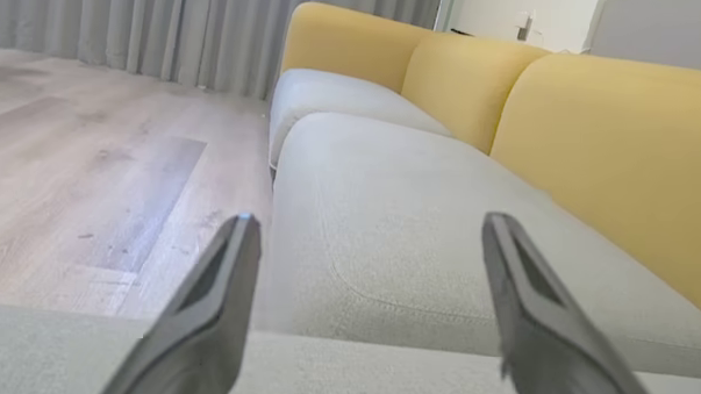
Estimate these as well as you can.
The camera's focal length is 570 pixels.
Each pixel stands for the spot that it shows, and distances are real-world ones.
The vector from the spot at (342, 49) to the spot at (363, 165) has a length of 185.3 cm.
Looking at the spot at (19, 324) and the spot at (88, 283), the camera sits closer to the spot at (19, 324).
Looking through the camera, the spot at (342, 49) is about 277.0 cm away.
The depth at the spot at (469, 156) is 138.9 cm.
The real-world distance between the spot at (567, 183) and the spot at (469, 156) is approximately 24.6 cm.
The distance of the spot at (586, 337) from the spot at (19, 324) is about 40.1 cm.
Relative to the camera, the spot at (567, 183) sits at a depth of 125.3 cm.
